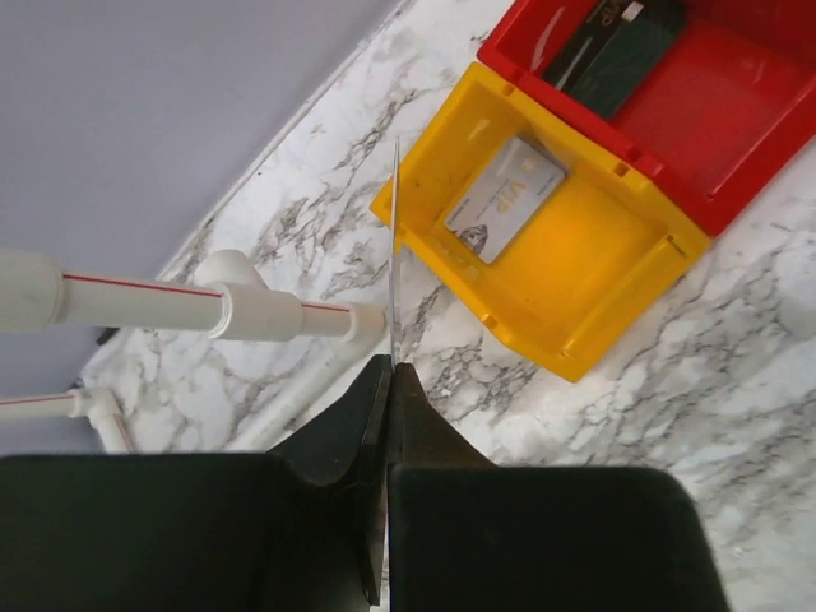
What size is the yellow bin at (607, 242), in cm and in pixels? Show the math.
Physical size ≈ 18.3 cm
Edge pixels: (414, 145), (643, 310)
Size in the image = √((643 − 414)² + (310 − 145)²) = 282 px
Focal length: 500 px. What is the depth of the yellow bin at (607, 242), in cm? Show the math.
Distance from the camera = focal length × physical size / size in the image = 500 × 18.3 / 282 = 32.4 cm
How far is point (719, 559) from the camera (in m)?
0.307
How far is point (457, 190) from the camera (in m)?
0.401
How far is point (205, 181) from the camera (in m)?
0.528
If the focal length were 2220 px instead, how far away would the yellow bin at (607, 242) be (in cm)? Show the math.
Distance from the camera = focal length × physical size / size in the image = 2220 × 18.3 / 282 = 144.1 cm
